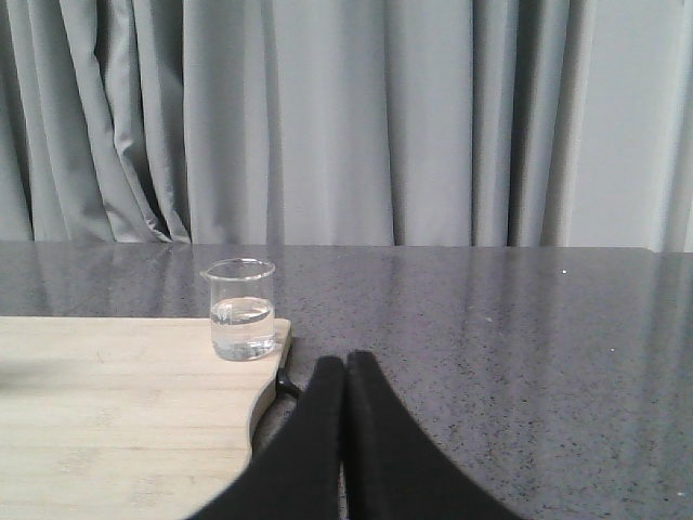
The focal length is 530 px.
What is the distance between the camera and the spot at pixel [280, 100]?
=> 73.8 cm.
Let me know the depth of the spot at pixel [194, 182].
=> 73.5 cm from the camera.
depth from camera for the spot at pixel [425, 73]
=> The camera is 70.1 cm from the spot at pixel [425, 73].
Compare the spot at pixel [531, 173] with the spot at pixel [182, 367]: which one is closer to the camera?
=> The spot at pixel [182, 367] is in front.
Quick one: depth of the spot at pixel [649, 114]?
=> Around 69.8 cm.
